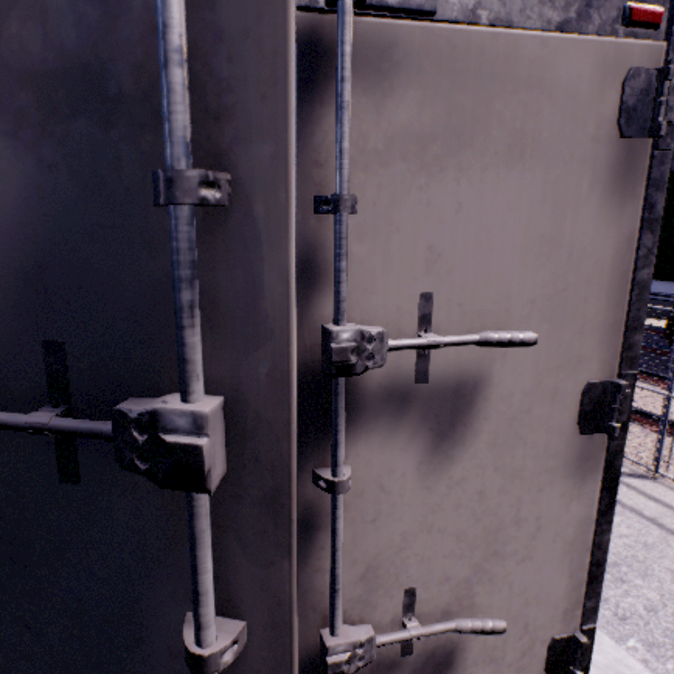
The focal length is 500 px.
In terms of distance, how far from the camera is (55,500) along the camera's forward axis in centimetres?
99

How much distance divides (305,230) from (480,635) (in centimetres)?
174

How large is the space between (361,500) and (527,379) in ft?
2.38

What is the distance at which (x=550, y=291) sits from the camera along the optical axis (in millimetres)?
1795

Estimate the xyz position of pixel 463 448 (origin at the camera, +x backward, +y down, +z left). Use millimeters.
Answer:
(-1815, 394, -435)

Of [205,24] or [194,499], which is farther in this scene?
[194,499]

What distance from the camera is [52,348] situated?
35.7 inches

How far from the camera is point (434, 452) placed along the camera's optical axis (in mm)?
1778

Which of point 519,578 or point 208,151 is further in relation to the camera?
point 519,578

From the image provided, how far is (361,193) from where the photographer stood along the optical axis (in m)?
1.50

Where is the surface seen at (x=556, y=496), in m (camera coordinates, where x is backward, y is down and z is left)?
(-2.01, 0.61, -0.83)

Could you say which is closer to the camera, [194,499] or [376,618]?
[194,499]

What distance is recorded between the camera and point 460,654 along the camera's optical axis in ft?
6.64

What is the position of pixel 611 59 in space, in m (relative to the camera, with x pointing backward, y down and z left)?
(-1.68, -0.87, -0.84)

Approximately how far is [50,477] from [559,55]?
6.01 feet

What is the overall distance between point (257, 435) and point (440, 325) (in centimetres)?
95

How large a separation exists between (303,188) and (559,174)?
2.82 feet

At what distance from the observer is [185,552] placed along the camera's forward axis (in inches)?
38.1

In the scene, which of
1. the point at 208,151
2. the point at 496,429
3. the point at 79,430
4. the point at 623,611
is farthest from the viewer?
the point at 623,611

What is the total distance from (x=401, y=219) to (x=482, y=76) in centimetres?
47

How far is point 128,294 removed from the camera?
87 centimetres

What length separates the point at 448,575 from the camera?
1.92 m

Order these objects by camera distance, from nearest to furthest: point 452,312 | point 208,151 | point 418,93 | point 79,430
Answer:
1. point 208,151
2. point 79,430
3. point 418,93
4. point 452,312
